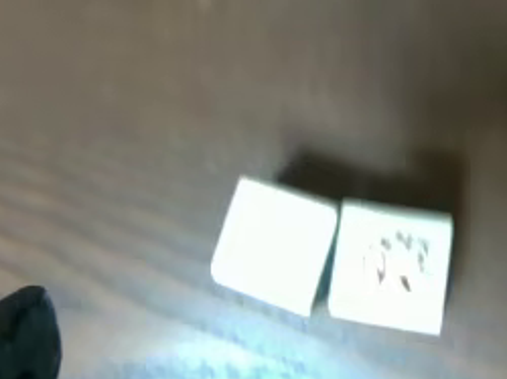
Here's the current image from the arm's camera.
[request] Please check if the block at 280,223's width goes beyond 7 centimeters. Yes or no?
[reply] No.
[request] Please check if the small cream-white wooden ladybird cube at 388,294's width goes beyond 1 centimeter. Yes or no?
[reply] Yes.
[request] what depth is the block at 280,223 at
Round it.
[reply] 19 centimeters, roughly.
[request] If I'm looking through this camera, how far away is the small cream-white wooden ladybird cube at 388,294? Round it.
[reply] 18 centimeters, roughly.
